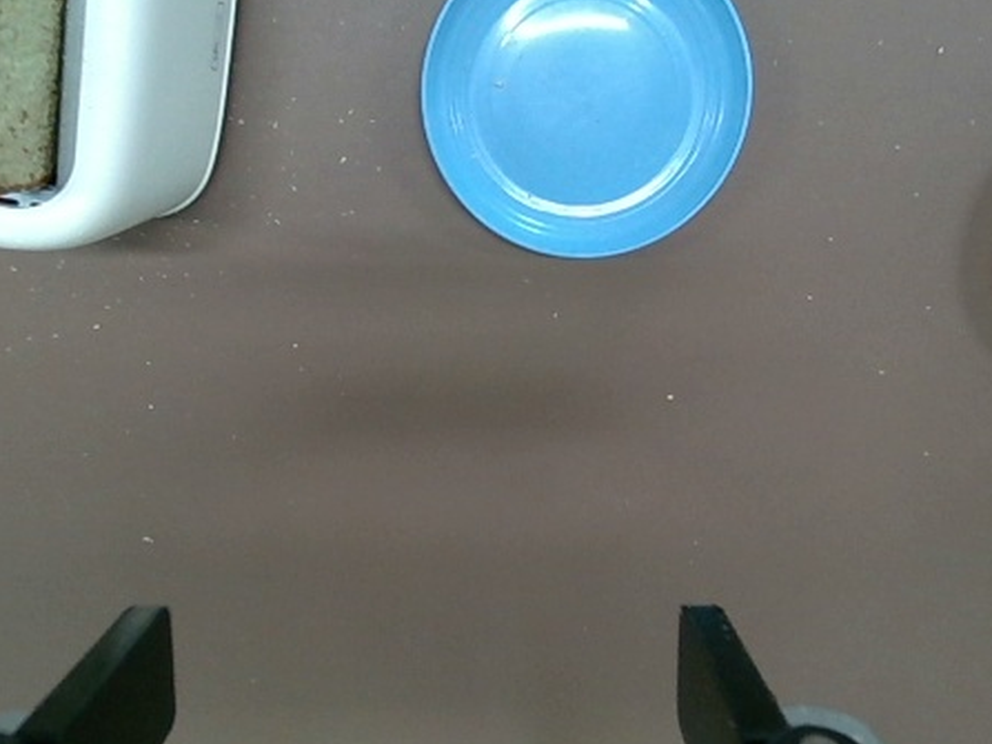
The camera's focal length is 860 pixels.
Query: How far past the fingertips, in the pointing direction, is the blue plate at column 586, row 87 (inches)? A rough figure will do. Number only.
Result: 15
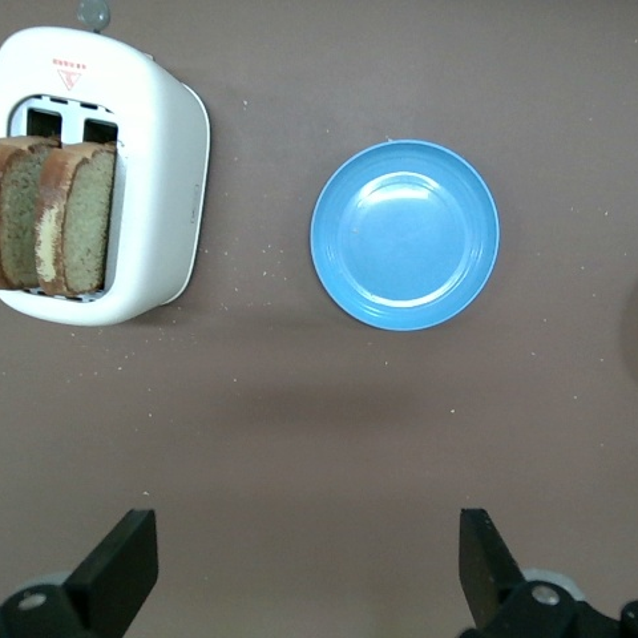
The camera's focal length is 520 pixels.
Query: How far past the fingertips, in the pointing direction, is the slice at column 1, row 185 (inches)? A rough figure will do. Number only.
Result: 7
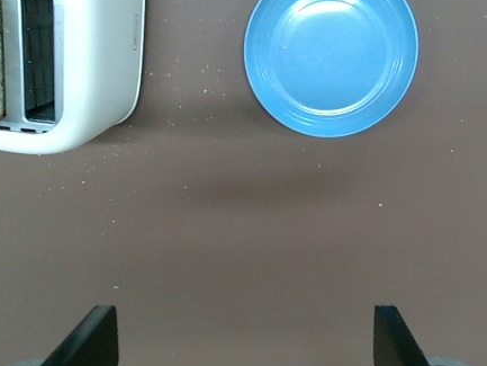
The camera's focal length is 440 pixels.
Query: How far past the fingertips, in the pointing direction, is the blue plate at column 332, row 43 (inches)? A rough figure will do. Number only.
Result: 14
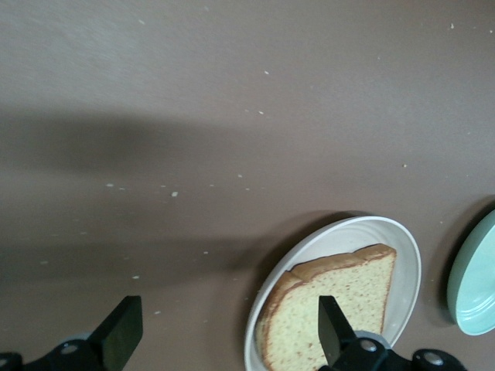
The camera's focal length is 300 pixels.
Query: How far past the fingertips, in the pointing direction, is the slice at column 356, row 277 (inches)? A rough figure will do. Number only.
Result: 4
